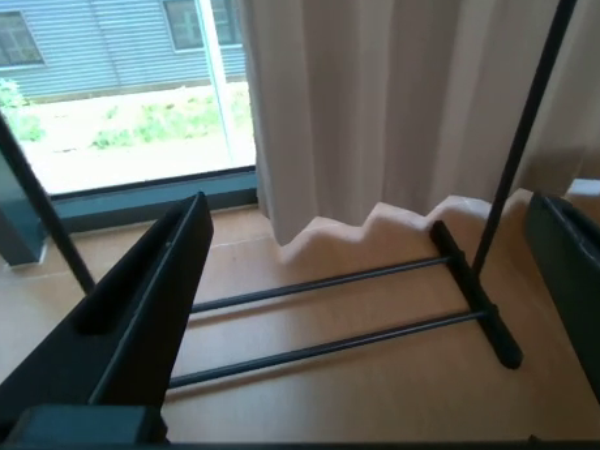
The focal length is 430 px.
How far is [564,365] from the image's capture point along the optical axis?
0.82 metres

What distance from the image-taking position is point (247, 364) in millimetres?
860

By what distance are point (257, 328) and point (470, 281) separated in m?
0.49

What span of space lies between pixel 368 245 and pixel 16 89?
880mm

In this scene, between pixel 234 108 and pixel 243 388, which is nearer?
pixel 243 388

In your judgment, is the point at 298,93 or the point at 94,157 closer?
the point at 298,93

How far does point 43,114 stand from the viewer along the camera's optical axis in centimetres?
104.3

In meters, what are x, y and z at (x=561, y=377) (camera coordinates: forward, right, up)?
(0.803, 0.521, -0.305)

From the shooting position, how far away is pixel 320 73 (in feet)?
2.70

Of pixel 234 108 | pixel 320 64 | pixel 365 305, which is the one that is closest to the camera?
pixel 320 64

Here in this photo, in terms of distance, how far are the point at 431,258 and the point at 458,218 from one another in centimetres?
18.9

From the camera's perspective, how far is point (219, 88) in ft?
3.51

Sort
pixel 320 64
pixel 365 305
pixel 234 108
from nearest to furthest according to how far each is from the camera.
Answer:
pixel 320 64 < pixel 365 305 < pixel 234 108

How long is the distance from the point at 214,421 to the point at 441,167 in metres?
0.74

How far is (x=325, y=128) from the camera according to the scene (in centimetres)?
91.0

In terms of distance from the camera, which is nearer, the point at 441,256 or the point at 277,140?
the point at 277,140

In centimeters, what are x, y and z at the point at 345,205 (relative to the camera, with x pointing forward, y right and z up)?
(104.8, 11.2, 5.0)

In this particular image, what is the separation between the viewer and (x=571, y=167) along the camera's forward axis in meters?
1.07

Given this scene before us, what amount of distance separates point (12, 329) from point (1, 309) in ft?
0.23

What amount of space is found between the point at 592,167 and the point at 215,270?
1.06 meters

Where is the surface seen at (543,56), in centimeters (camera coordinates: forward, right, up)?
(58.2, 35.1, 24.4)

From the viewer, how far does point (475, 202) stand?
1.14 m

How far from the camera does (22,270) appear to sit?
110.1 cm
